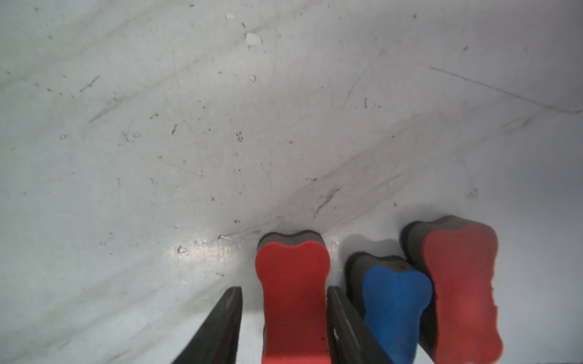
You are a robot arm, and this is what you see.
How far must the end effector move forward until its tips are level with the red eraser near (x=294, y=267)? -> 0.7 cm.
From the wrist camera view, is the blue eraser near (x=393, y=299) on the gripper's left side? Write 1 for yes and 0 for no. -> 0
